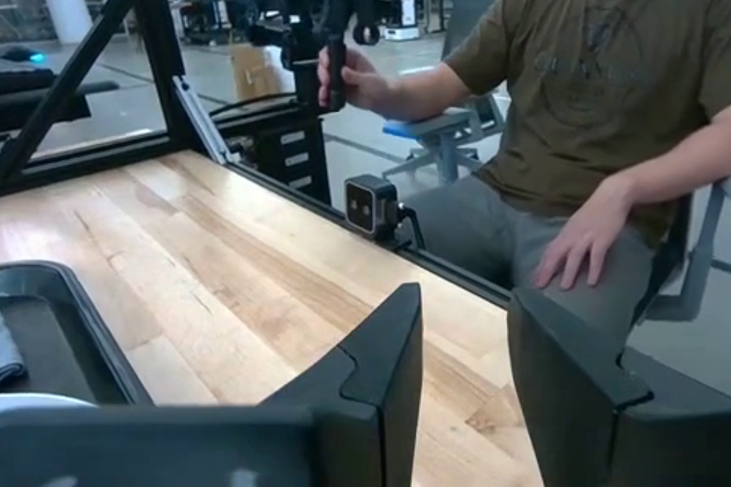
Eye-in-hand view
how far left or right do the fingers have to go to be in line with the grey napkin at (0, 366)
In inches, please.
10.8 in left or so.
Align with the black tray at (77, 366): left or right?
Left!
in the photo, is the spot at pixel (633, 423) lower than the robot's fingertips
Yes.
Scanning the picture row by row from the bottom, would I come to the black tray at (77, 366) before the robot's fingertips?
Yes.
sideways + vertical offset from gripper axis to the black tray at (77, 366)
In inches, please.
Shift 9.2 in left and 5.6 in down.
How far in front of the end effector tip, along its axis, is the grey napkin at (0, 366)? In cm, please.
15.6 cm from the fingertips.
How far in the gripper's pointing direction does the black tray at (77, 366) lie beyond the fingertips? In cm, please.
16.6 cm more.
